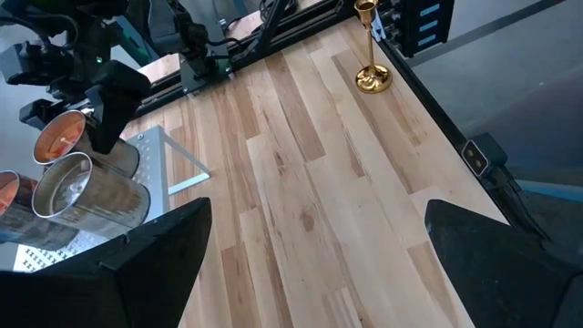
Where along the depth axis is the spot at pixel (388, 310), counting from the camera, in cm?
37.8 centimeters
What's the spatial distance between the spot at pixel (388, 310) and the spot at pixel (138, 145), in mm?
417 millimeters
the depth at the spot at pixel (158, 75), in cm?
77.0 centimeters
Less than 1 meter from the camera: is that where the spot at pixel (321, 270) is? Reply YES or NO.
YES
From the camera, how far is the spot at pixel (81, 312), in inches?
2.0 inches
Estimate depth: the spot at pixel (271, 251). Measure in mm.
461 millimeters
